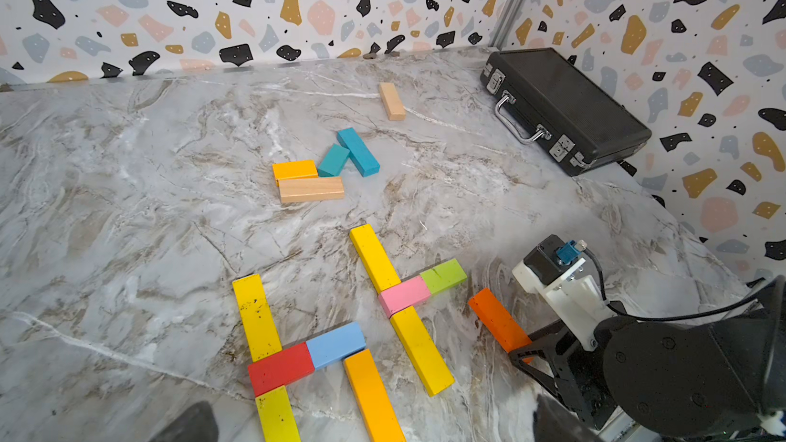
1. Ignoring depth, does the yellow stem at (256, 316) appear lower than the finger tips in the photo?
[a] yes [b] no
b
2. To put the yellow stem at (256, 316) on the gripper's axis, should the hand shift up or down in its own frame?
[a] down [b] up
a
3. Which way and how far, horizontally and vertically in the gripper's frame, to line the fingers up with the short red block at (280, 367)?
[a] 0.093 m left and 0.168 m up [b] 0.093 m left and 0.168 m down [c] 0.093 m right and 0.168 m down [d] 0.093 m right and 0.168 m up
b
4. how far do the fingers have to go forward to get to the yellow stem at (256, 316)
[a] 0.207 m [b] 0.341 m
a
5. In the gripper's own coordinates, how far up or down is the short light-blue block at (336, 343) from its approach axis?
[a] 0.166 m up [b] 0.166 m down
b
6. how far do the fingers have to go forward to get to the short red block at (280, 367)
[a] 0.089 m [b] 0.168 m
b
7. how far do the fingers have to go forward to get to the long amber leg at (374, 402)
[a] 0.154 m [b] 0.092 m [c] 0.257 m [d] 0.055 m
a
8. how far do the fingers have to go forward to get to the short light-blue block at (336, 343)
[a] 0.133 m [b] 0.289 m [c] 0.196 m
c
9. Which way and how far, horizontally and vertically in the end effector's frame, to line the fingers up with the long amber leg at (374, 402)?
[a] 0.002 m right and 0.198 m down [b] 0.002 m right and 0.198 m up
a
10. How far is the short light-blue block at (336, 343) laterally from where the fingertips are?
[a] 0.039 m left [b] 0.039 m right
a
